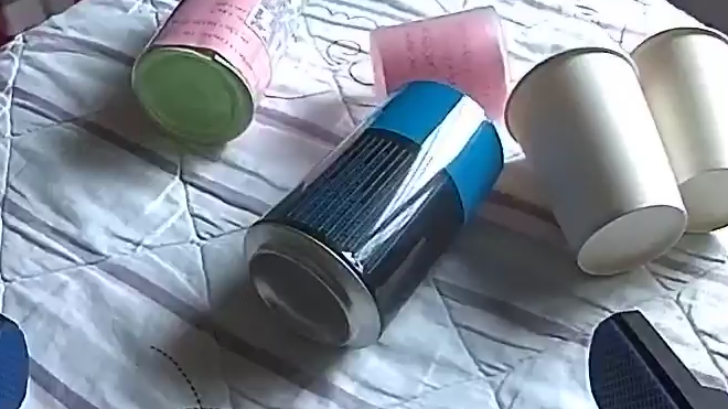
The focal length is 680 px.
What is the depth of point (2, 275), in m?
0.29
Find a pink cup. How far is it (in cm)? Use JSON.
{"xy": [457, 50], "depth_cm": 33.0}
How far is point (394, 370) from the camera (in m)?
0.25
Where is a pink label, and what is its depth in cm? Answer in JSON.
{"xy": [236, 10], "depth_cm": 34.9}
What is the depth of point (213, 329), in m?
0.27
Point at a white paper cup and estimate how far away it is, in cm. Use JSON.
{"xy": [579, 115], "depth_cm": 27.8}
